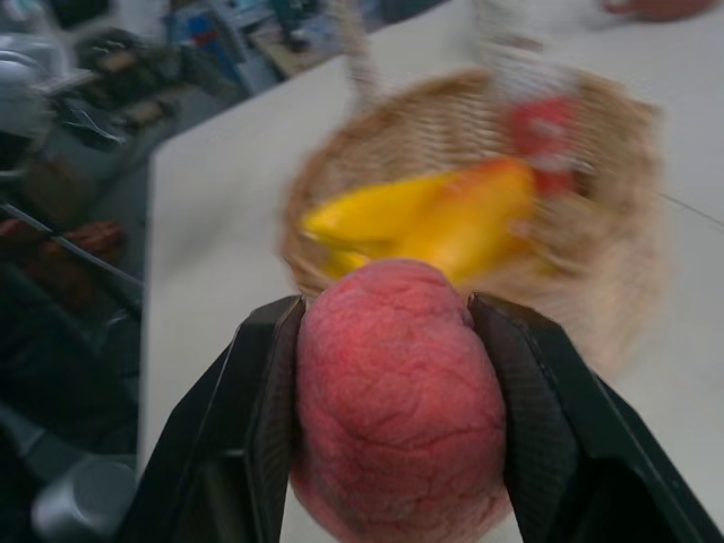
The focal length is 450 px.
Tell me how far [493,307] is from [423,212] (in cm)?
14.9

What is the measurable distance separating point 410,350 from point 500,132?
10.62 inches

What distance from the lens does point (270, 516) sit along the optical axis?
0.206 feet

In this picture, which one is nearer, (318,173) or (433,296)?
(433,296)

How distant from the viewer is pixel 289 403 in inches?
2.99

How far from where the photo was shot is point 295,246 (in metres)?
0.24

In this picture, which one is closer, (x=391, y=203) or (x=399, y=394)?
(x=399, y=394)

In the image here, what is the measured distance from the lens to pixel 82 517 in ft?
1.31

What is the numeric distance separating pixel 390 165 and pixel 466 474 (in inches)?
10.67

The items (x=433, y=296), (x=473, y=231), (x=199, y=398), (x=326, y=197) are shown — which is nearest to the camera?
(x=199, y=398)

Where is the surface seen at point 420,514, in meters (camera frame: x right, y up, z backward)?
(0.010, -0.039, -0.070)

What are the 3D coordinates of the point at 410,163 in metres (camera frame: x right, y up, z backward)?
(0.039, 0.076, -0.326)

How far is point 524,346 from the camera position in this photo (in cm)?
7.1

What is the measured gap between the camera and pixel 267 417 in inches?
2.47

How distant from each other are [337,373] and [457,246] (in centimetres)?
14.2

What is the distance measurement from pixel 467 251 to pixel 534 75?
13.3cm

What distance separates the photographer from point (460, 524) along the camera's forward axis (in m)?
0.07

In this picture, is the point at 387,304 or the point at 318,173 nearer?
the point at 387,304

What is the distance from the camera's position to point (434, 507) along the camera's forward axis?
7.0 cm

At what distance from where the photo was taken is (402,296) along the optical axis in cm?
8.7

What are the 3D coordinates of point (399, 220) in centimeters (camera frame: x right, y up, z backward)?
(2.3, 2.6, -24.1)

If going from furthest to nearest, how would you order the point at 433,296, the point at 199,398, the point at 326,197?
the point at 326,197
the point at 433,296
the point at 199,398
